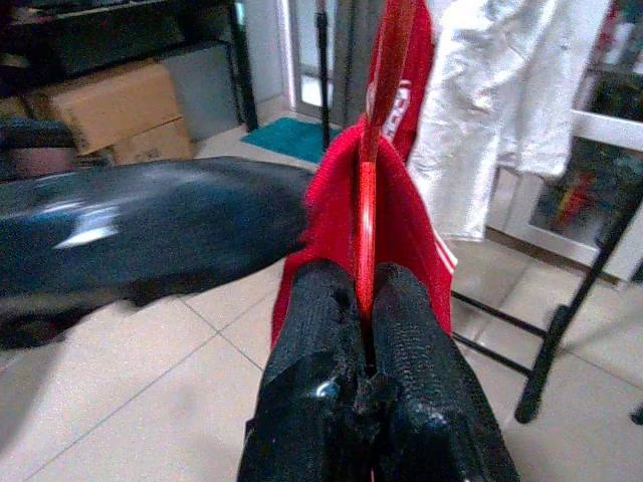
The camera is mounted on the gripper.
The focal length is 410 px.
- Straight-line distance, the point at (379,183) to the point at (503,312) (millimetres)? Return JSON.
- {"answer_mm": 1035}
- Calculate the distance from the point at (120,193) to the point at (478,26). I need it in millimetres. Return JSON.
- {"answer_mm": 658}
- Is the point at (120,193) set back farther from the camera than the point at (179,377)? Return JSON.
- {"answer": false}
